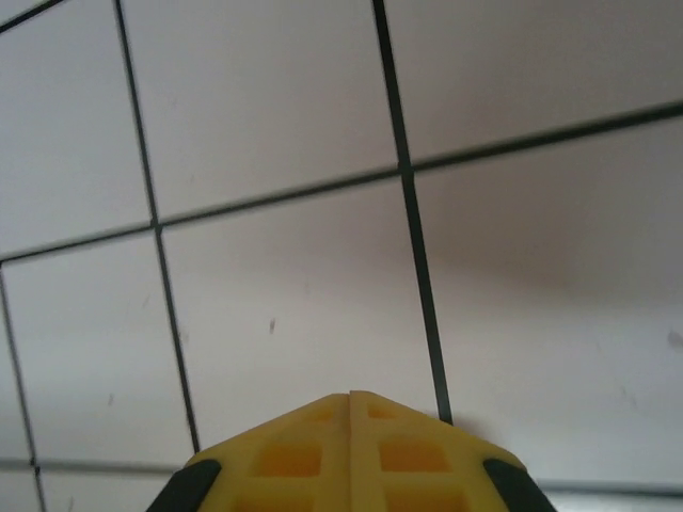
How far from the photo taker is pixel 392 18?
0.416ft

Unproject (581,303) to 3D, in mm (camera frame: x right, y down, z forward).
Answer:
(66, 12, 115)

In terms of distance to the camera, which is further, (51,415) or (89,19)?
(51,415)

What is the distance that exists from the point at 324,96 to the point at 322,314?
0.071 m

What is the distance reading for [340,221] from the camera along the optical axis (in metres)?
0.138

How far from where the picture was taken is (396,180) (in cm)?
13.0

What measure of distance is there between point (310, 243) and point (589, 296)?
85mm

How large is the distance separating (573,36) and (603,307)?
0.073m

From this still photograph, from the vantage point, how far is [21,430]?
203 mm

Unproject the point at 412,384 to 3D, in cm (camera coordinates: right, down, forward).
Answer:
(2.3, 3.9, 13.4)

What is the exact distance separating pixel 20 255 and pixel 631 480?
24.9cm

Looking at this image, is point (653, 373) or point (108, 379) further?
point (108, 379)

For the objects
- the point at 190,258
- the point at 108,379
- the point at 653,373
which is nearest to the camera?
the point at 653,373

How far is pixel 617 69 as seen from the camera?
108 mm

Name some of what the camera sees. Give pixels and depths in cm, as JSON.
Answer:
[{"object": "tiled table", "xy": [288, 128], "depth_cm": 14.1}]

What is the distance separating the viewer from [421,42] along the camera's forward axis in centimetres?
12.4

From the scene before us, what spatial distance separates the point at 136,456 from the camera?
0.585 ft

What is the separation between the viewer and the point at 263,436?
0.071 metres
